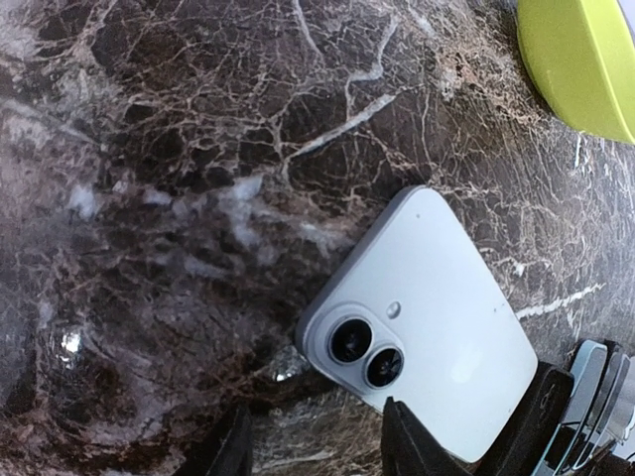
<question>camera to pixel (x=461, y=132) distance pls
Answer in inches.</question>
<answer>4.8 inches</answer>
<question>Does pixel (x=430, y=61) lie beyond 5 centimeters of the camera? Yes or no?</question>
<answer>yes</answer>
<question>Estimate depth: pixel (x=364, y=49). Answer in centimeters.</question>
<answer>10.2 centimeters</answer>
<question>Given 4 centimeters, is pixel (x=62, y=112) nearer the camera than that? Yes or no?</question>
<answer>no</answer>
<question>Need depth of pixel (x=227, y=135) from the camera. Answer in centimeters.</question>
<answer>8.7 centimeters</answer>
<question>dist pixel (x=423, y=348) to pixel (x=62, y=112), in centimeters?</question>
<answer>13.4 centimeters</answer>
